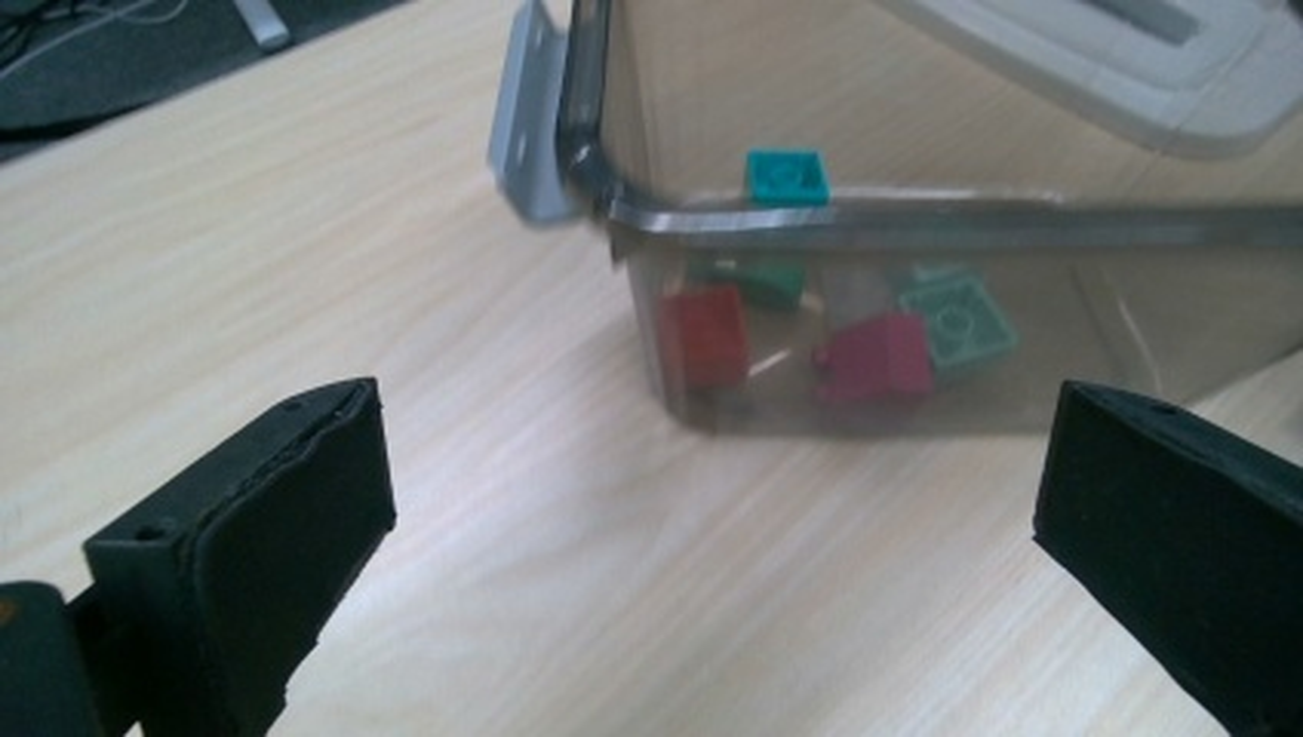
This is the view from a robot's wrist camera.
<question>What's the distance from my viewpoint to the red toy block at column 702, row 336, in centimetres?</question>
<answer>about 19.0 centimetres</answer>
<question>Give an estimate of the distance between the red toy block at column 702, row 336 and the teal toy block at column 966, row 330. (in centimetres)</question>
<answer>about 7.0 centimetres</answer>
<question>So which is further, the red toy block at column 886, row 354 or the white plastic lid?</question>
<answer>the white plastic lid</answer>
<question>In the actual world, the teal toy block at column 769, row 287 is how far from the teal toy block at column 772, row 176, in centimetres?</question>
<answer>about 14.7 centimetres</answer>
